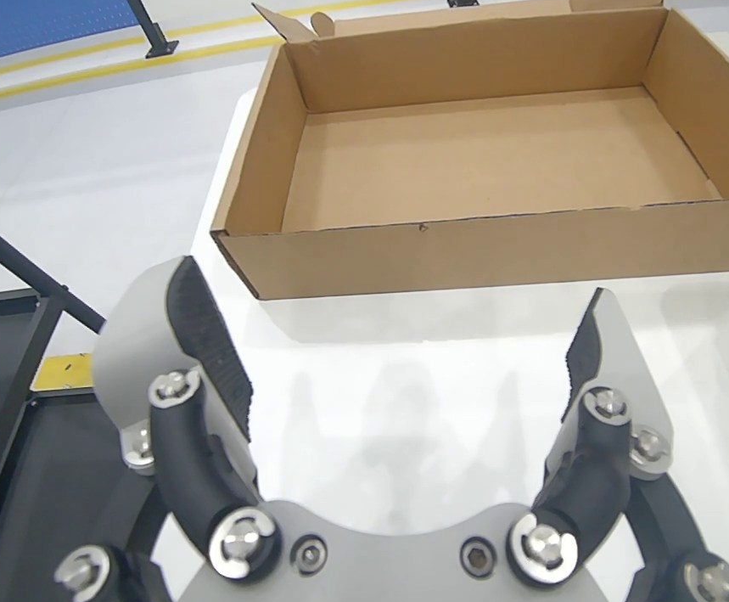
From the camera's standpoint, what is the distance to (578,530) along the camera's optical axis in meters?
0.064

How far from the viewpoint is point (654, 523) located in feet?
0.257

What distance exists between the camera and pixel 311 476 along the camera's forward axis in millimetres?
209

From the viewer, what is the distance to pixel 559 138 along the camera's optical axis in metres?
0.313

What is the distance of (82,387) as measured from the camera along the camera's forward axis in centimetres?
80.7

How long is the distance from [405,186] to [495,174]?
69 millimetres

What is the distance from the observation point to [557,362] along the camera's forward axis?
22.4 centimetres

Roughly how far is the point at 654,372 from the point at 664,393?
1.2 cm

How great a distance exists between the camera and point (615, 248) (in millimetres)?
218

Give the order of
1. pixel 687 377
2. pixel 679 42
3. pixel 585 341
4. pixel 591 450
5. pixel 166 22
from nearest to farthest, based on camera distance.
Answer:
pixel 591 450 < pixel 585 341 < pixel 687 377 < pixel 679 42 < pixel 166 22

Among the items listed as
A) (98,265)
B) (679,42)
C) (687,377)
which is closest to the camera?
(687,377)

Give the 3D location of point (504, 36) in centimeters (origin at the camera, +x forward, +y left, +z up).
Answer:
(31.4, -11.6, 21.7)

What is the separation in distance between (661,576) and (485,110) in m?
0.352

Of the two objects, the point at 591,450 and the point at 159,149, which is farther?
the point at 159,149

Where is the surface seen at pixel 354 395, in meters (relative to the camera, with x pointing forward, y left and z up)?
(0.228, 0.005, -0.052)

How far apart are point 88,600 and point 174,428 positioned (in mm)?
30

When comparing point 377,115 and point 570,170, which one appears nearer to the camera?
point 570,170

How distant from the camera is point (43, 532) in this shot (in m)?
0.677

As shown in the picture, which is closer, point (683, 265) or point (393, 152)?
point (683, 265)

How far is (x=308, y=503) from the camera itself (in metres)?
0.203

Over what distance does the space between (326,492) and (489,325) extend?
0.126 metres

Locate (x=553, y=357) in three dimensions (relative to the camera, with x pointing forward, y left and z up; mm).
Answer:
(225, -105, -32)

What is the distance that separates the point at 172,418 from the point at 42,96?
228.2 cm
